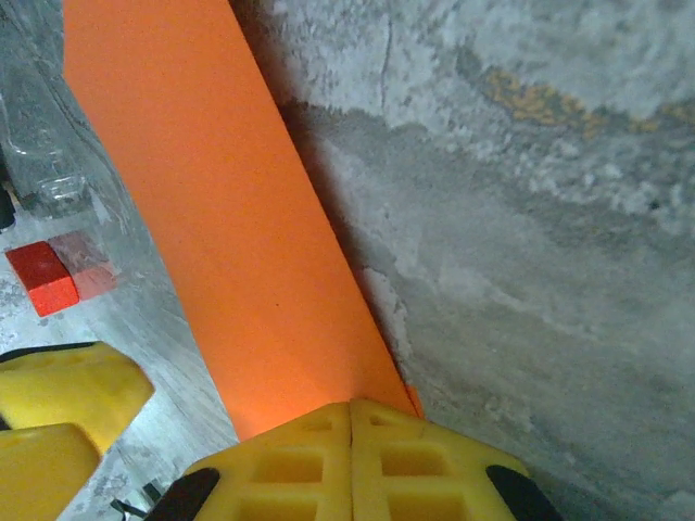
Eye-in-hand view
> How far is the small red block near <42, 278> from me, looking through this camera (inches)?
12.8 in, roughly.
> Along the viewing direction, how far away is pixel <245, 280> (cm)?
Maybe 10.7 cm.
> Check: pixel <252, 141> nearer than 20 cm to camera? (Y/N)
Y.
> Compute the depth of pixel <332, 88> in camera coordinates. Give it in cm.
Estimated at 6.4 cm.
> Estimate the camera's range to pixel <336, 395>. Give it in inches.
I'd estimate 3.8 in.
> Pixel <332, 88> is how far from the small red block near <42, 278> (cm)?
approx 35.2 cm
